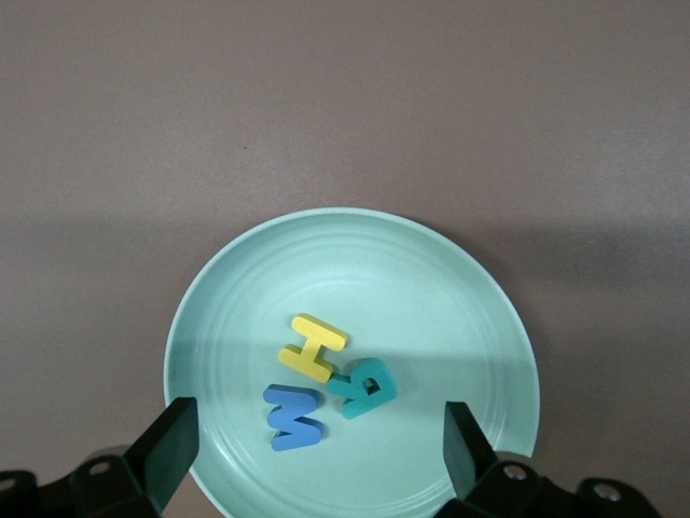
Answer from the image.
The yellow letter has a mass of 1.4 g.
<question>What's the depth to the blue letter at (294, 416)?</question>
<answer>24.2 cm</answer>
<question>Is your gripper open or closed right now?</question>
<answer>It is open</answer>
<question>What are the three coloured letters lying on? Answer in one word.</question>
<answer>Plate</answer>
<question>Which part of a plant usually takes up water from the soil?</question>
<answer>The roots</answer>
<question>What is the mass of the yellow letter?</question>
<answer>1.4 g</answer>
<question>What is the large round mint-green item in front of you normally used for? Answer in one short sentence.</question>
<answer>It is normally used for serving or holding food.</answer>
